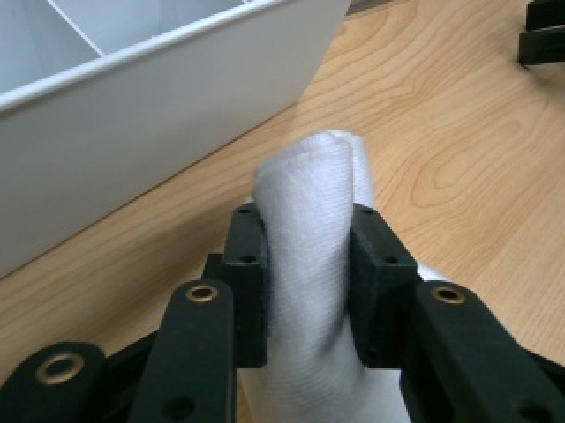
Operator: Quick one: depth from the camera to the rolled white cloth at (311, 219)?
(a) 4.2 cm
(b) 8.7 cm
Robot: (b)
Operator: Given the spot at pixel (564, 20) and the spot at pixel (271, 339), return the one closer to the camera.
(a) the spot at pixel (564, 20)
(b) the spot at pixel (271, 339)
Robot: (b)
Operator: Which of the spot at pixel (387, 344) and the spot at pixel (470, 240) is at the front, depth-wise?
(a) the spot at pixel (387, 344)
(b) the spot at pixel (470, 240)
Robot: (a)
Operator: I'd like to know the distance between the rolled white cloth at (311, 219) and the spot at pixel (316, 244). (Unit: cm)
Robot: 0.6 cm.
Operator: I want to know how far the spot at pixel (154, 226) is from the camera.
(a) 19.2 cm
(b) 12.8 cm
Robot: (a)
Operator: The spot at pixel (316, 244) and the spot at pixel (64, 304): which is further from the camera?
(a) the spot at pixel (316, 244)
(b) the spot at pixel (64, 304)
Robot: (b)
